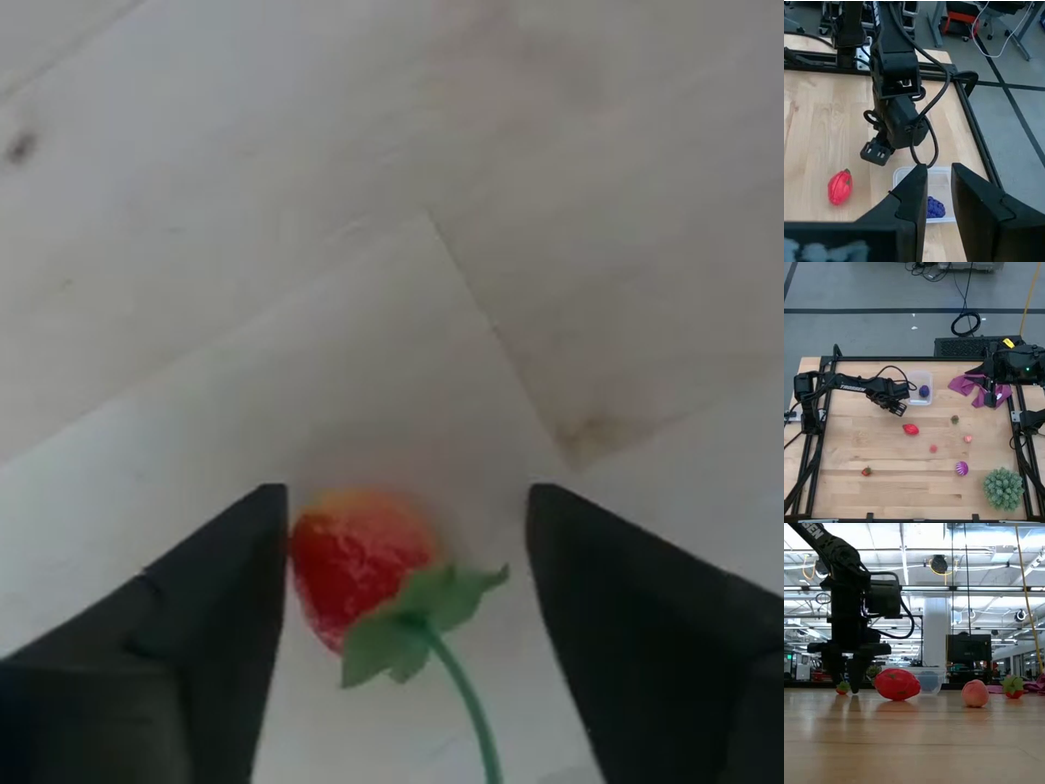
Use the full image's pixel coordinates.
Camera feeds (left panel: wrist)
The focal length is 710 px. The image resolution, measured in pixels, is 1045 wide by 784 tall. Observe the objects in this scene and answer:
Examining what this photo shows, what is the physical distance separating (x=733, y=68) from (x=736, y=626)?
0.078 metres

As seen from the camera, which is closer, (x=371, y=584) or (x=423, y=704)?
(x=371, y=584)

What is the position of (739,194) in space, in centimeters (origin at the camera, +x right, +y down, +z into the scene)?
(5.0, -2.8, 10.4)

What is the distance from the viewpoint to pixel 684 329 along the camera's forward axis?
108mm

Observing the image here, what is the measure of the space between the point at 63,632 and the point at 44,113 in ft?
0.264

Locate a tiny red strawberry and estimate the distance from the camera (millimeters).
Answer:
(355,558), 98 millimeters

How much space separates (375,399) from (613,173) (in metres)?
0.048

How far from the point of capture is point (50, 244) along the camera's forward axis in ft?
0.352

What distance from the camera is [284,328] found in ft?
0.357

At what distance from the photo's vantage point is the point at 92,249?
0.352 feet

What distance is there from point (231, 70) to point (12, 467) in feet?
0.239

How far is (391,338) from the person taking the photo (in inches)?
4.29

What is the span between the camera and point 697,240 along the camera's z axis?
4.16 inches

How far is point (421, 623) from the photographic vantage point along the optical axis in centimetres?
10.5

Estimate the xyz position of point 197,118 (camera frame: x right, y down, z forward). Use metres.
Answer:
(-0.029, -0.041, 0.103)

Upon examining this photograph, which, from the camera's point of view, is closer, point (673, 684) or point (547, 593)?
point (673, 684)

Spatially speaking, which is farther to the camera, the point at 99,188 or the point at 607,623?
the point at 99,188

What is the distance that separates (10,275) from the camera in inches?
4.26
